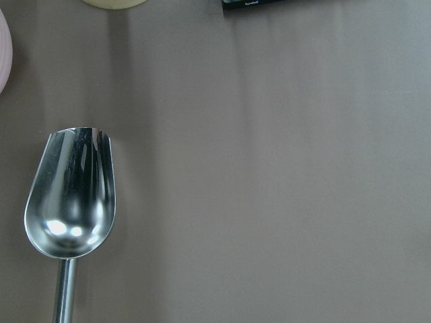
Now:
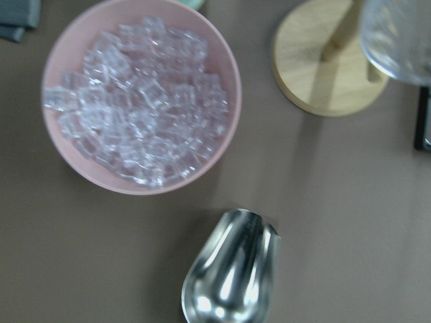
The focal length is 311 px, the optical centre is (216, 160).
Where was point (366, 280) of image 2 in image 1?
[221, 154]
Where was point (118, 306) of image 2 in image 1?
out of view
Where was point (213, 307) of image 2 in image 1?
[68, 228]
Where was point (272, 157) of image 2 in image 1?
[89, 67]
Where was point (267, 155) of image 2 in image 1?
[84, 66]
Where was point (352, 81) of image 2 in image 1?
out of view
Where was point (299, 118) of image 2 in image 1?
[103, 19]
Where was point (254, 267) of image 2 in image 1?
[96, 176]
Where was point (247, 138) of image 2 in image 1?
[58, 57]
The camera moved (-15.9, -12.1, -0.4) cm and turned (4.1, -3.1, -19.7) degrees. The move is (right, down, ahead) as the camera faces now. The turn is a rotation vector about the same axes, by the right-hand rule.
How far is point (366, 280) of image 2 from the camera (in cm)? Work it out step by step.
Same point in image 1: (221, 154)
Lens distortion: small
Without the rotation = (221, 154) rotated by (-4.1, 3.1, 19.7) degrees = (235, 181)
Shift in x = 235 - 366 = -131 px
Pixels from centre = 235 - 216 = 19 px
Depth = (focal length * move right - pixels from centre * move ahead) / shift = (311 * (-15.9) - 19 * (-0.4)) / (-131) = (-4944.9 - (-7.6)) / (-131) = -4937.3 / (-131) = 37.7 cm
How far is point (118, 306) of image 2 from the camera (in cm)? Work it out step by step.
Same point in image 1: out of view, so can't triangulate
Depth ≈ 38.3 cm
